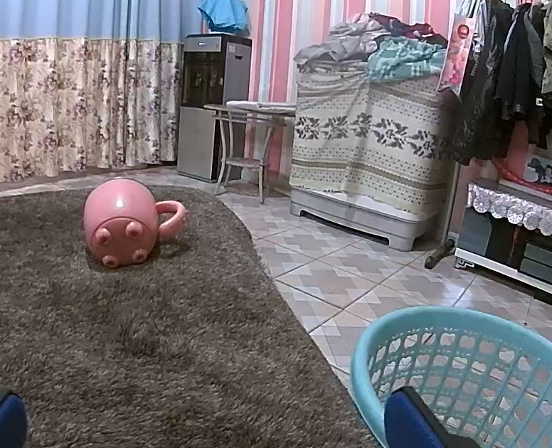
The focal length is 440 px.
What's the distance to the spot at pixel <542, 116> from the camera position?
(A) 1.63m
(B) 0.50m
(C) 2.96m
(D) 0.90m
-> A
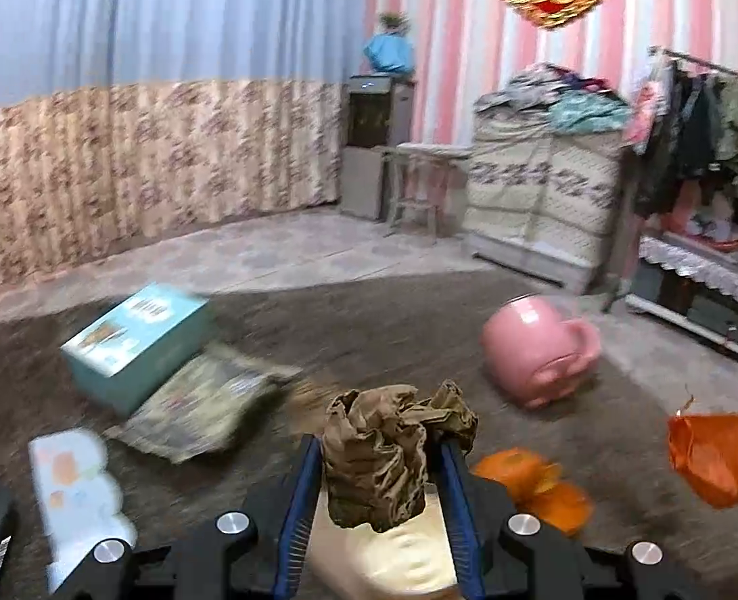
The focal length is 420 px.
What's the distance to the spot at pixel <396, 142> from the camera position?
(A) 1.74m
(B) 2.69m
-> B
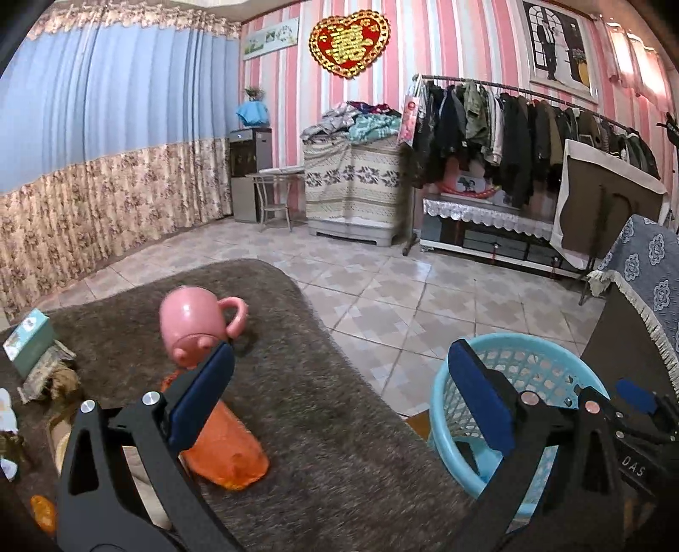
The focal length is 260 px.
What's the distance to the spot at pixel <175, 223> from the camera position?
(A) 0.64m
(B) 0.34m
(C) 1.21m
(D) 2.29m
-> D
